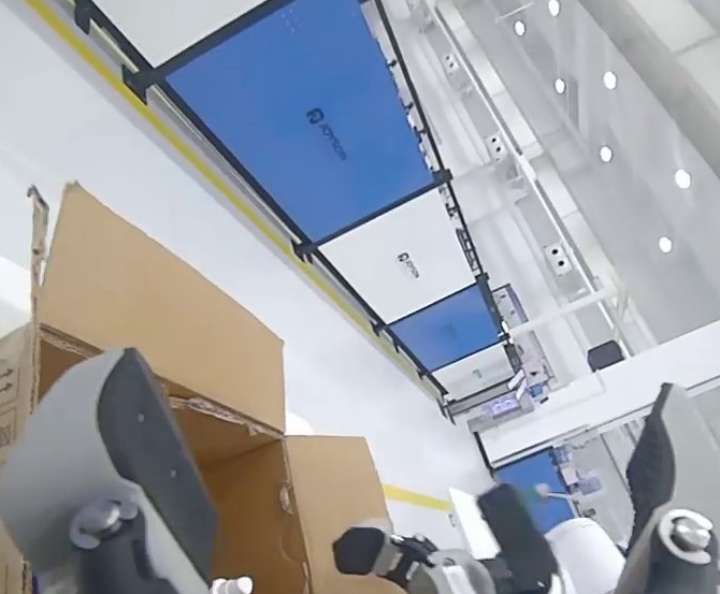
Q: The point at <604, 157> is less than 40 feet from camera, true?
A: yes
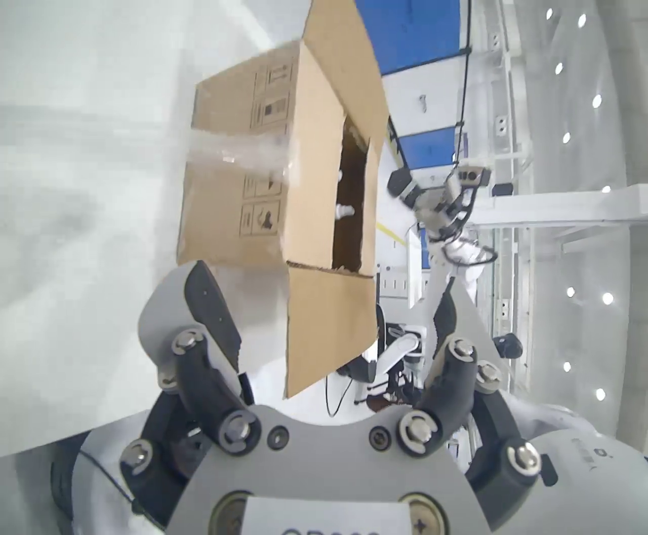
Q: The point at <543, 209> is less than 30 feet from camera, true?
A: yes
